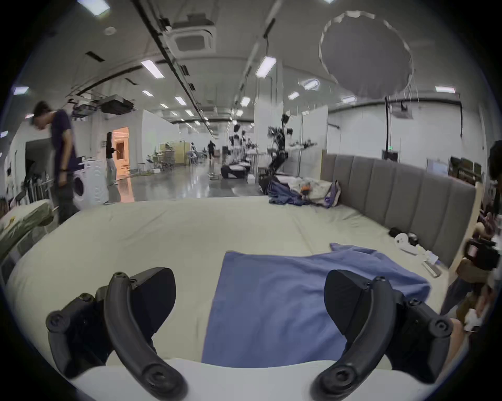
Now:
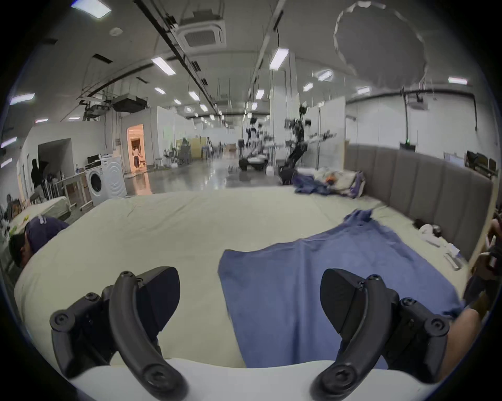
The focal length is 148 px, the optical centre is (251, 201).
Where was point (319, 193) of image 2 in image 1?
[293, 204]
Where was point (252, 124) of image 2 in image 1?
[235, 131]
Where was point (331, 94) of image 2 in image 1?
[316, 103]
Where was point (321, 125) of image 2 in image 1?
[303, 134]
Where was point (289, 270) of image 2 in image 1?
[251, 280]
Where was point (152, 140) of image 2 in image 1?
[136, 144]
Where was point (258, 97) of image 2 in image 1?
[244, 104]
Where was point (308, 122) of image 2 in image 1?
[290, 131]
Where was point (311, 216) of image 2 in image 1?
[281, 227]
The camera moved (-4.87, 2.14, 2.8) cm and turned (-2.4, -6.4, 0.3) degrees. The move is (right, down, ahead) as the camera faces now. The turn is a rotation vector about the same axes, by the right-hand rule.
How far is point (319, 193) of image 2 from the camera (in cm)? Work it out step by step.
Match in image 1: (293, 204)
Lens distortion: small
Corrected for the turn = (293, 204) rotated by (2.4, 6.4, -0.3) degrees = (312, 198)
Shift in x = 312 - 319 = -7 px, too small to triangulate
Estimated depth ≈ 84.5 cm
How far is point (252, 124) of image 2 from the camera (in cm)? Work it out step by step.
Match in image 1: (235, 131)
Lens distortion: too large to triangulate
Estimated depth ≈ 378.0 cm
